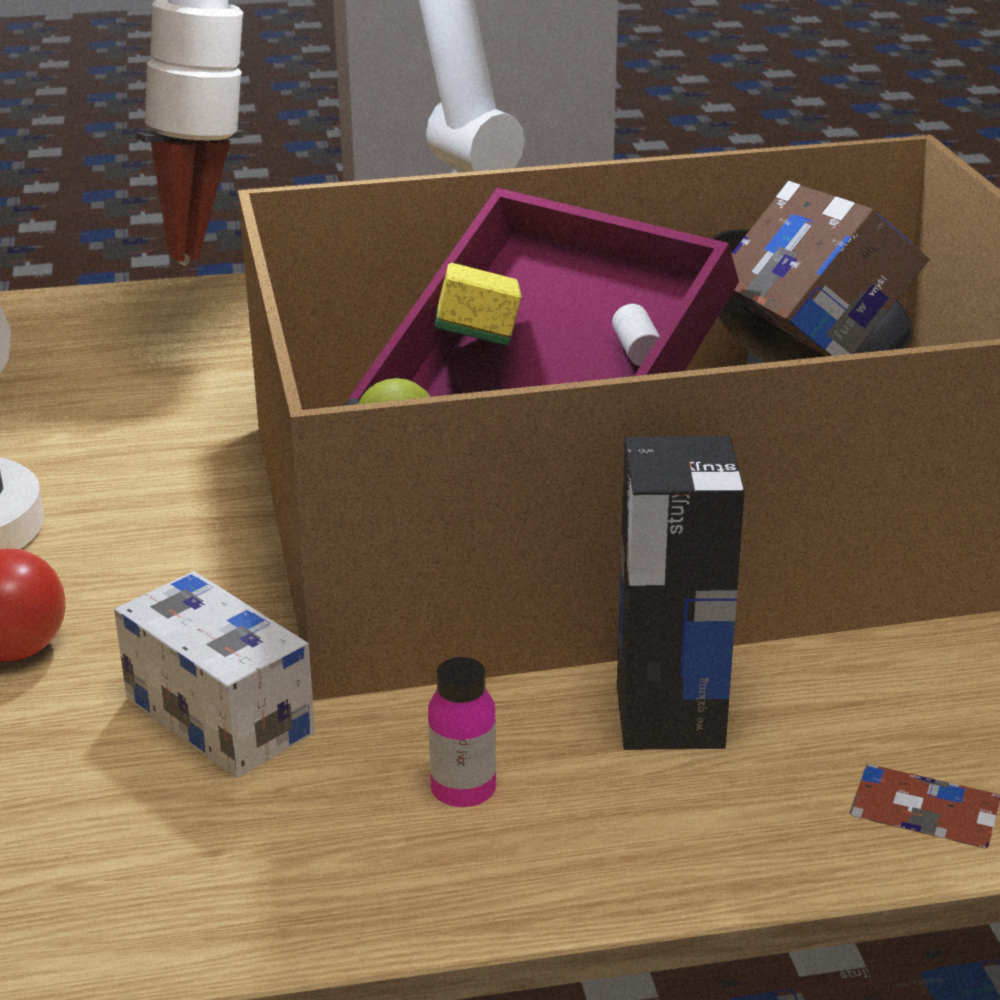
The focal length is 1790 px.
dist the box at pixel (x=823, y=268) to the spot at (x=708, y=541) ... 0.3 meters
the sponge at pixel (x=478, y=304) range from camera ... 1.3 meters
depth to the box at pixel (x=823, y=268) ... 1.3 meters
